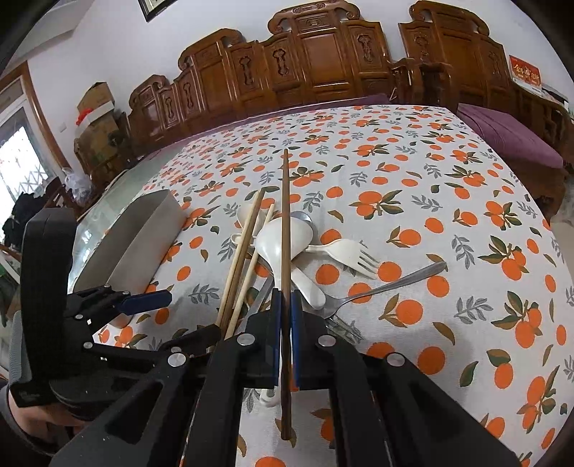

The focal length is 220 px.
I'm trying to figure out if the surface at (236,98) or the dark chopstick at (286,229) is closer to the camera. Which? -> the dark chopstick at (286,229)
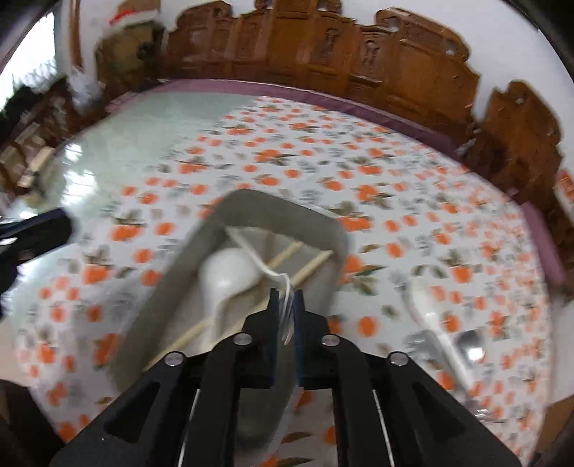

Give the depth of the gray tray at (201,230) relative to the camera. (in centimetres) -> 17.9 cm
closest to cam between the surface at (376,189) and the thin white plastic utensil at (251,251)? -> the thin white plastic utensil at (251,251)
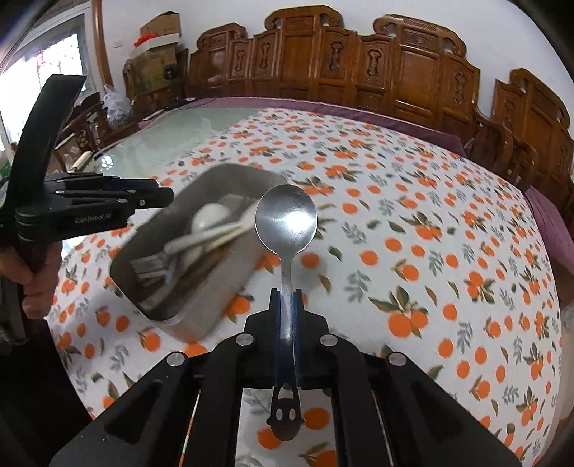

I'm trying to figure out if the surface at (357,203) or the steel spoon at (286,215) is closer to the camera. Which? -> the steel spoon at (286,215)
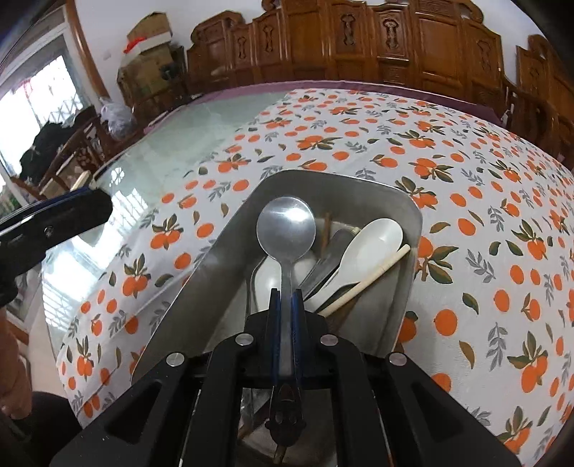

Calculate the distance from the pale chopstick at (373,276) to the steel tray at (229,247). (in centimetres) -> 10.2 cm
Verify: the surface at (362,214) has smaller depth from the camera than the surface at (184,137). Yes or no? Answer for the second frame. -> yes
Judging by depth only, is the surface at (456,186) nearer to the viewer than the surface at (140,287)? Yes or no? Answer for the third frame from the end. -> no
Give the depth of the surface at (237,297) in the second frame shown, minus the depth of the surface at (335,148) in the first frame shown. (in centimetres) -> -15.4 cm
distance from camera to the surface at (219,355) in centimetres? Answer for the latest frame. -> 6.9 cm
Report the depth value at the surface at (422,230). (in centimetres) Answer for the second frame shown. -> 26.7 cm
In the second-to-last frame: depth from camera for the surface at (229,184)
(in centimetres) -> 30.4 cm
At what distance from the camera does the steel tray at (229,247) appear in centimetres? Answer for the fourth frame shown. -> 15.5 cm
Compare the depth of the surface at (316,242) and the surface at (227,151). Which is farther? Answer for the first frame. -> the surface at (227,151)
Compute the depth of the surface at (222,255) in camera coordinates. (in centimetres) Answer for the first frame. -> 24.1 cm
